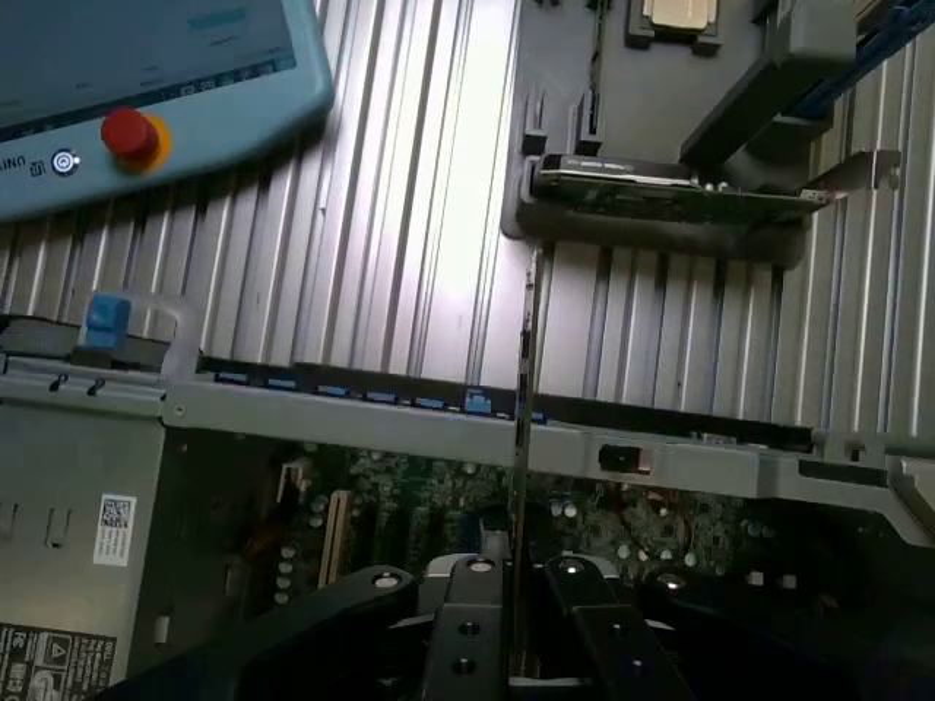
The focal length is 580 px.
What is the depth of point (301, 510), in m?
0.357
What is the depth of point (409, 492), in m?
0.359
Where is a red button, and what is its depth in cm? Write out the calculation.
Position in the image: (127, 135)
Endpoints: (113, 154), (147, 119)
Apparent size = √((147 - 113)² + (154 - 119)²) = 49 px
Real size ≈ 2.9 cm
Distance = focal length × real size / apparent size = 580 × 2.9 / 49 = 34.3 cm
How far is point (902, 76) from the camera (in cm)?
40.5
